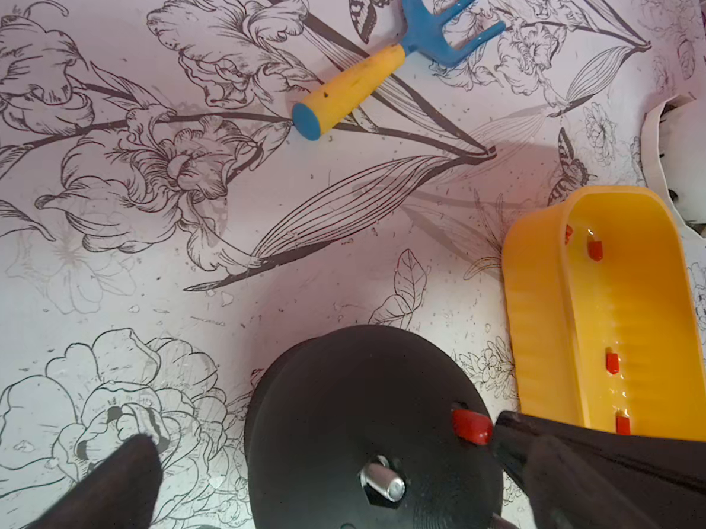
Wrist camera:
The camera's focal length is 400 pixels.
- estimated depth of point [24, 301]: 19 cm
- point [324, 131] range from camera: 25 cm
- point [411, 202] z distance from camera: 30 cm
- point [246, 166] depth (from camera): 24 cm
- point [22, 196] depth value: 19 cm
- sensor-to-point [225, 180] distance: 24 cm
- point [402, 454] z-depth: 15 cm
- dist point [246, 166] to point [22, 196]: 11 cm
